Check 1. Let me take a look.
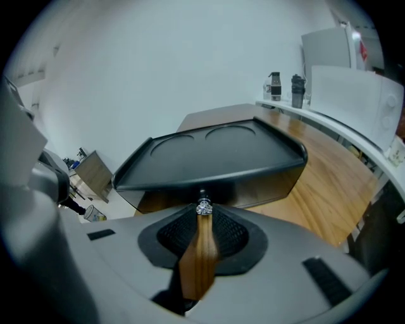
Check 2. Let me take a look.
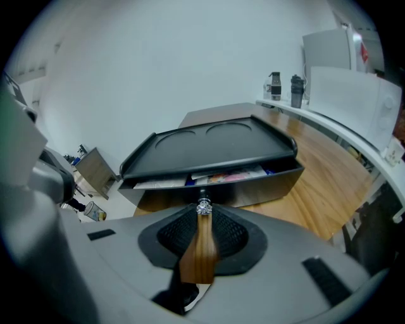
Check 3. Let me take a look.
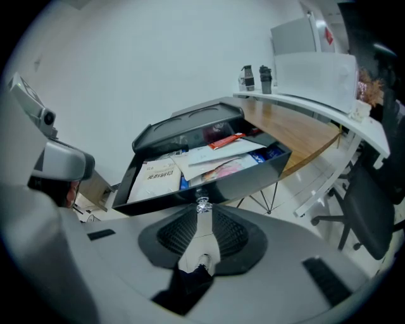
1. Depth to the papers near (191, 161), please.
5.8 inches
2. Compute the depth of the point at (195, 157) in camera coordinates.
5.9 inches
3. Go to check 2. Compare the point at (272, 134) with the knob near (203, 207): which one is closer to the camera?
The knob near (203, 207)
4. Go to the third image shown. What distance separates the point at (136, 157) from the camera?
7.1 inches
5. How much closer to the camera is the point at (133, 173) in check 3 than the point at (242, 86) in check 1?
21.2 inches
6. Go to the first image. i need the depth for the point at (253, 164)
3.6 inches
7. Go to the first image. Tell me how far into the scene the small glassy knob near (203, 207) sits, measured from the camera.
4.2 inches
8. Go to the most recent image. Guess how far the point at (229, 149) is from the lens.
5.8 inches
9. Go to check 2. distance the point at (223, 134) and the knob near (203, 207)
4.5 inches
